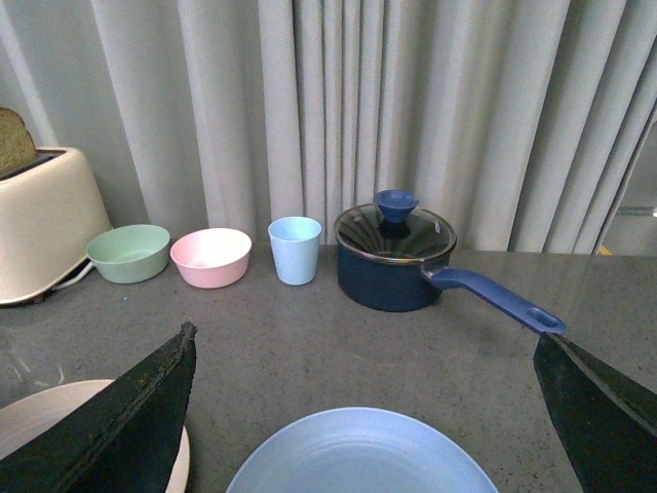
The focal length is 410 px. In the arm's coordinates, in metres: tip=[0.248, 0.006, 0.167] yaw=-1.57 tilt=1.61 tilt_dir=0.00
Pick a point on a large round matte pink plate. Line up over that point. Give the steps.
Large round matte pink plate: at (26, 418)
Where the gripper would land: below the image
Error right in the image: about -0.294 m
Error up in the image: about 0.180 m
Image right, in the arm's axes = (cos(yaw), sin(yaw)) = (cos(-1.57), sin(-1.57)) = (0.001, -1.000)
Image up, in the arm's axes = (-sin(yaw), cos(yaw)) = (1.000, 0.001)
Move = error right * image right + error up * image up = -0.294 * (0.001, -1.000) + 0.180 * (1.000, 0.001) = (0.180, 0.294) m
Target = tip + move = (0.248, 0.006) + (0.180, 0.294) = (0.428, 0.300) m
Length of the move = sqrt(0.180^2 + 0.294^2) = 0.345 m
Already lined up (within 0.02 m)? 0.345 >= 0.02, so no
